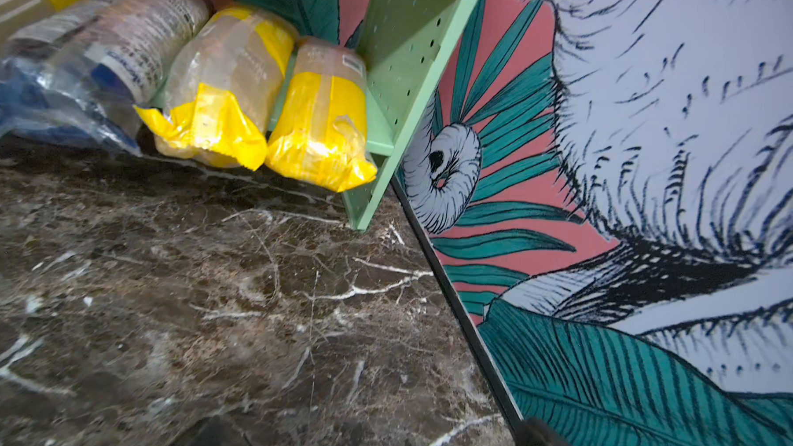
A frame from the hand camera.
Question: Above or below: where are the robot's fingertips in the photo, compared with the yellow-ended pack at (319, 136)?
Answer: below

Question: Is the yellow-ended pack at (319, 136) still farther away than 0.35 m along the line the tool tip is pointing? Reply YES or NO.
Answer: NO

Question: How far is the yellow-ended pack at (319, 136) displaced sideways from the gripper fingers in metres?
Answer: left 0.030

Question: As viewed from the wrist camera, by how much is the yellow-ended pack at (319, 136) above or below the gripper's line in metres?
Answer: up 0.069

